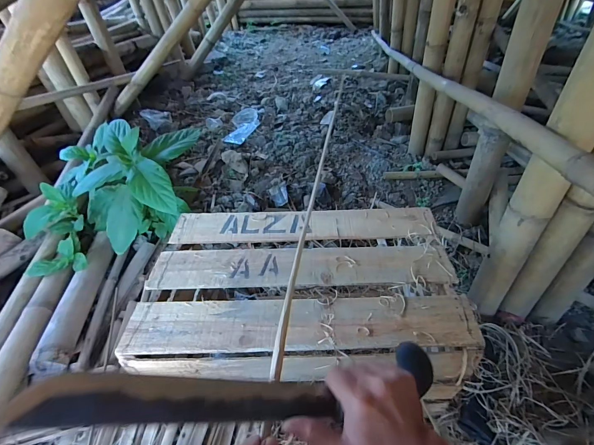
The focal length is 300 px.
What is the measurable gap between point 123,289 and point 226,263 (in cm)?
56.0

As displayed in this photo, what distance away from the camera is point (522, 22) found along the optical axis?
0.793 meters

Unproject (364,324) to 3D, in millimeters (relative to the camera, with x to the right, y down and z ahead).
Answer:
(112, 169, 495)

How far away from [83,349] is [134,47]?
2020mm

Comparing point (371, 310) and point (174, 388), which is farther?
point (371, 310)

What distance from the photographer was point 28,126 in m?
1.429

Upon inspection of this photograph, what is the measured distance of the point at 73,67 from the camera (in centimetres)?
149.0

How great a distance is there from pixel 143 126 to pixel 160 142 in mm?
887

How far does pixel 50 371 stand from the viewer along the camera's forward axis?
77.3 centimetres

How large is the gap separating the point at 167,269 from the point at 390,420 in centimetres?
49.7

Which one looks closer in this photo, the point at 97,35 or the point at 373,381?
the point at 373,381

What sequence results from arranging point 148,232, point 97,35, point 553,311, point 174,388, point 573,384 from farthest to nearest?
point 97,35 > point 148,232 > point 553,311 > point 573,384 > point 174,388

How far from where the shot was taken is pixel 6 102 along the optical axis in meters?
0.691

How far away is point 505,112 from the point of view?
0.604 meters

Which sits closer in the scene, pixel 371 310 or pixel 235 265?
pixel 371 310

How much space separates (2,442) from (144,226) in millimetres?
690

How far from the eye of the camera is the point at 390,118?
5.797 feet

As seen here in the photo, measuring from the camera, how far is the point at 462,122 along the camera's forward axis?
1422 mm

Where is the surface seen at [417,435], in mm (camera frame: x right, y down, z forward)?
(114, 200, 277)

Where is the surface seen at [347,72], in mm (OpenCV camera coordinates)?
(407, -1187, 2417)

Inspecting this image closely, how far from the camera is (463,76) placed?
1306 mm

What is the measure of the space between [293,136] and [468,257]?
1099mm

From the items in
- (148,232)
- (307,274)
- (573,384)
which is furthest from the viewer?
(148,232)
